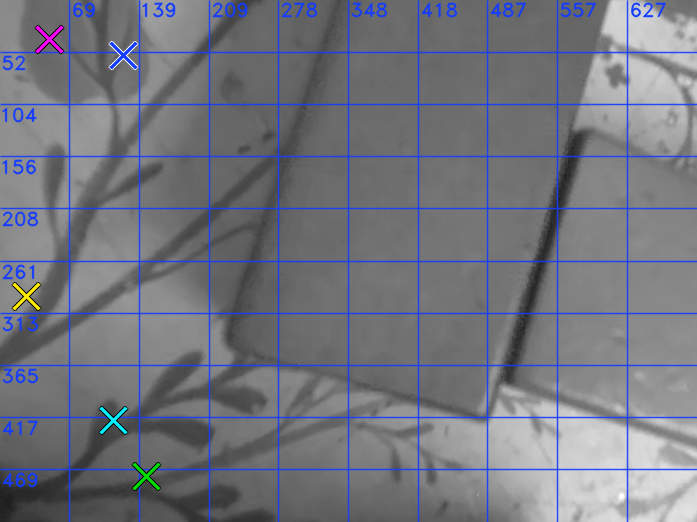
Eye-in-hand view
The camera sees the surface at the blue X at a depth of 10.1 cm.
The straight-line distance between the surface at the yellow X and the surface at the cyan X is 1.8 cm.
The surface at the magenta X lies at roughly 10.1 cm from the camera.
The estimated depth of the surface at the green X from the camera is 10.1 cm.
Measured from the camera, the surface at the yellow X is 10.0 cm away.
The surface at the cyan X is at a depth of 10.0 cm.
